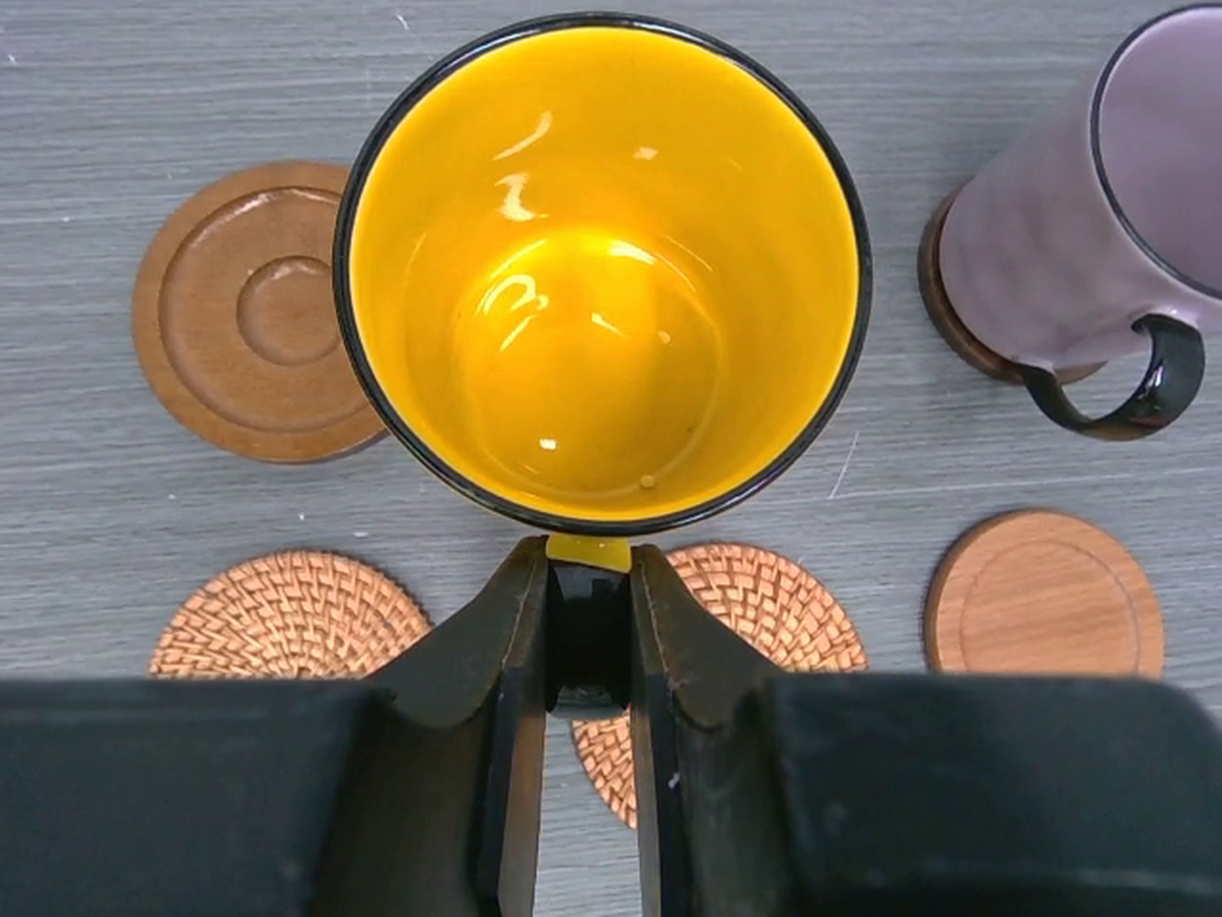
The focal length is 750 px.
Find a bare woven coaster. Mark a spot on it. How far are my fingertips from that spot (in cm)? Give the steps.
Where the fingertips would meet: pixel (589, 557), depth ≈ 14.9 cm
Bare woven coaster: pixel (294, 612), depth ≈ 25.3 cm
Forward = object depth - fingertip depth = 25.3 - 14.9 = 10.4 cm
Right of the fingertips ≈ -10.1 cm
Down from the fingertips ≈ 3.1 cm
Straight-line distance = √(forward² + right² + down²) = √(10.4² + (-10.1)² + 3.1²) = 14.8 cm
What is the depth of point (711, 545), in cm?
26.8
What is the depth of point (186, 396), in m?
0.26
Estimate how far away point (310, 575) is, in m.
0.25
